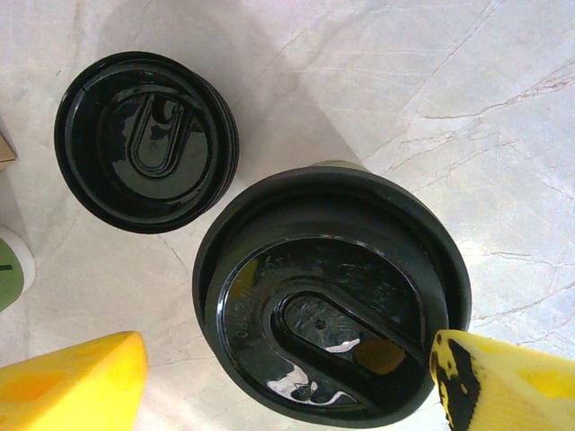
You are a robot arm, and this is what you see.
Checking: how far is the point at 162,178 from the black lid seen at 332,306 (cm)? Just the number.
13.3

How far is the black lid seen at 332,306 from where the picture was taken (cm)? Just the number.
10.6

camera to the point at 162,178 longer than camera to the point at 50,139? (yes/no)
no

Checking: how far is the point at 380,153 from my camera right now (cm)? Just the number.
20.2

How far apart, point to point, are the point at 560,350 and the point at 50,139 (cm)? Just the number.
35.8

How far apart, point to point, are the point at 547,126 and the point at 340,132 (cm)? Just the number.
10.7

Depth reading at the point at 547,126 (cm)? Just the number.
18.3

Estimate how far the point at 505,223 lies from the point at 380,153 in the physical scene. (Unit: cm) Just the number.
8.3

